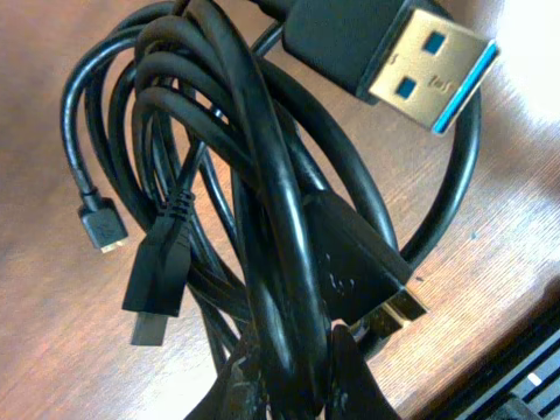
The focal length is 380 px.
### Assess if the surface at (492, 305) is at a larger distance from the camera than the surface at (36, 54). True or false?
true

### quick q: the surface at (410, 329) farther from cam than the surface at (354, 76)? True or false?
true

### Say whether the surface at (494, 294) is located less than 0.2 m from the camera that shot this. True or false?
false

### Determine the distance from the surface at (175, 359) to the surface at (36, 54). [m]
Best guess: 0.222 m.

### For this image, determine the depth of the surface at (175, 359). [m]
Looks like 0.286 m.

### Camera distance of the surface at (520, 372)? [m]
Close to 0.267 m.

